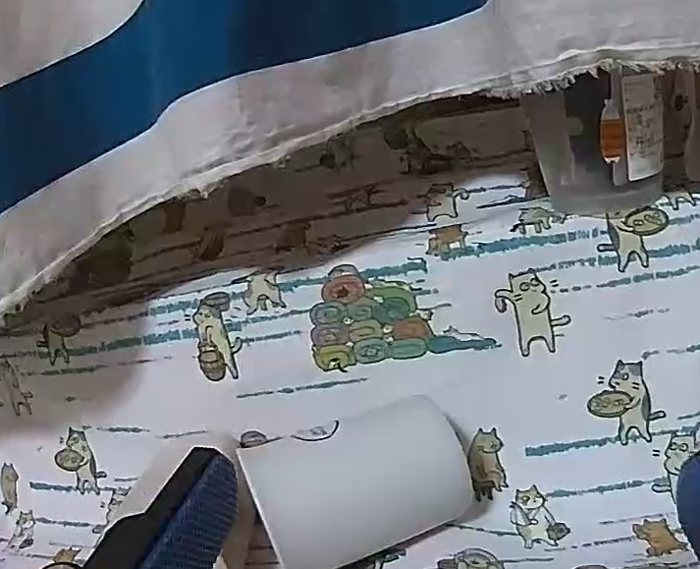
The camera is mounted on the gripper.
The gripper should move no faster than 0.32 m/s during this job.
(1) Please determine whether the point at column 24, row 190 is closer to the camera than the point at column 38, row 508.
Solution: yes
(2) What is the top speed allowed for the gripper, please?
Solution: 0.32 m/s
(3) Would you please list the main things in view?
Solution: There is a white cylindrical object, a clear container with a label, a printed surface covering, a blue and white cloth, and parts of the gripper.
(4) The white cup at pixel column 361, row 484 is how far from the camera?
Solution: roughly 291 mm
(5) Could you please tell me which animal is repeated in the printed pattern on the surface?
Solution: Cartoon cats
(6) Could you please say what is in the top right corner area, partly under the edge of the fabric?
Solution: It is a clear, cup-like container with a white and orange label.
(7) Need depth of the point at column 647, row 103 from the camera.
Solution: roughly 298 mm
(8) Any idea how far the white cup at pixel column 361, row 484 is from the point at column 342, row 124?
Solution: roughly 191 mm
